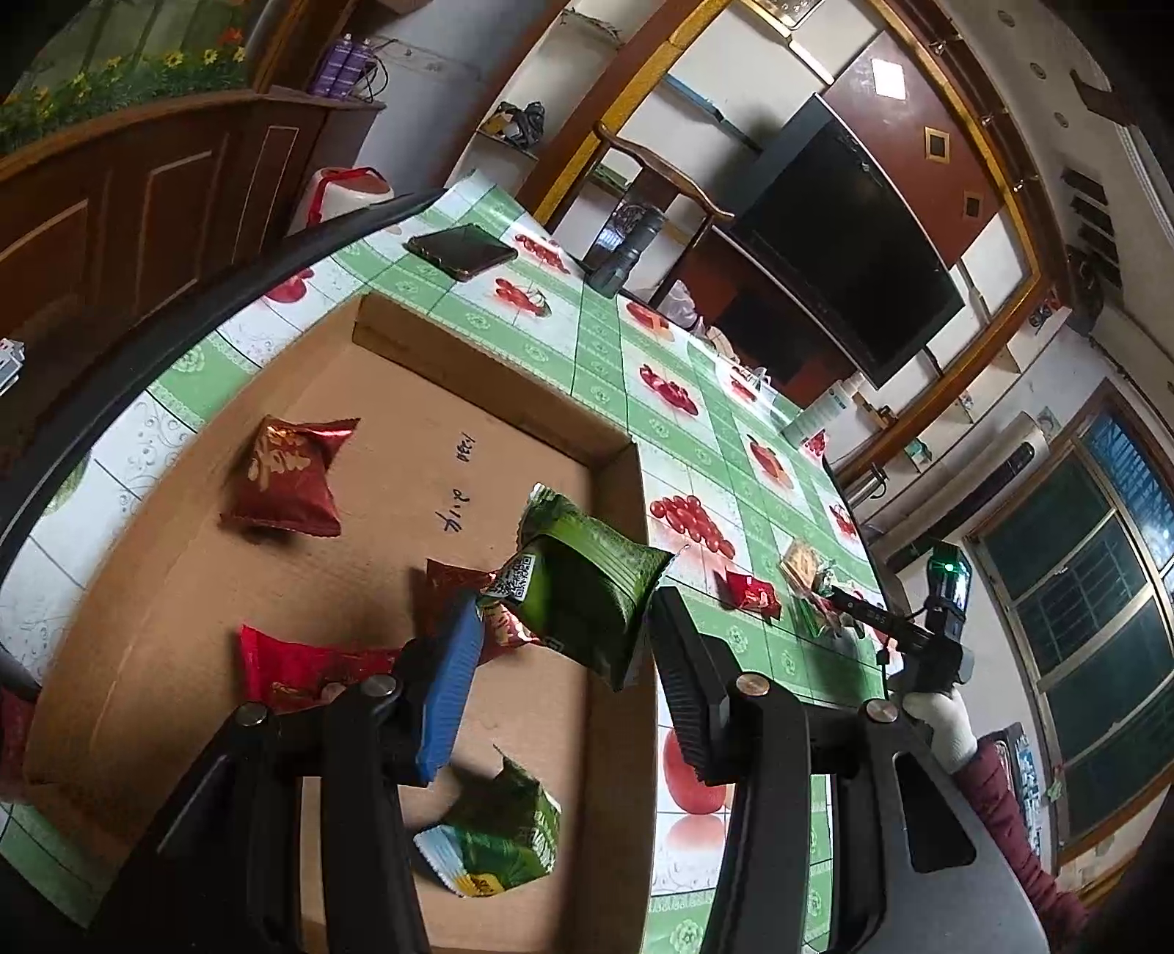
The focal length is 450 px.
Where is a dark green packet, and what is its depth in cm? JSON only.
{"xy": [588, 588], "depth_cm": 11.6}
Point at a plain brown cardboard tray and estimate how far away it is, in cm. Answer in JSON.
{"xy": [412, 412], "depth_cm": 25.2}
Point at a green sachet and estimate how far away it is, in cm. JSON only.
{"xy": [500, 845], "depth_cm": 10.2}
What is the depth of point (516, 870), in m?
0.101
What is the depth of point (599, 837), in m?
0.142
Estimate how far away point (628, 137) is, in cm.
124.1
